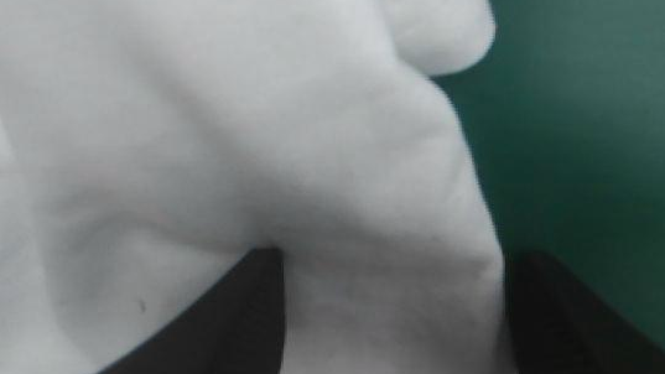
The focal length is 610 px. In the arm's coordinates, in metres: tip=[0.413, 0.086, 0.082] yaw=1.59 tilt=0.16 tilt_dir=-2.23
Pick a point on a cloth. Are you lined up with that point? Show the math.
Cloth: pixel (223, 36)
Spot straight below the gripper: (400, 294)
Error right in the picture ≈ -0.033 m
Error up in the picture ≈ 0.051 m
Picture right, in the arm's axes = (cos(yaw), sin(yaw)) = (cos(1.59), sin(1.59)) = (-0.019, 1.000)
Picture up, in the arm's axes = (-sin(yaw), cos(yaw)) = (-1.000, -0.019)
Move = error right × picture right + error up × picture up = -0.033 × (-0.019, 1.000) + 0.051 × (-1.000, -0.019) = (-0.050, -0.034) m
Goal = tip + move = (0.413, 0.086) + (-0.050, -0.034) = (0.363, 0.052) m
Distance to move = √((-0.050)² + (-0.034)²) = 0.060 m
Lined up (within 0.02 m)? 0.060 ≥ 0.02, so no
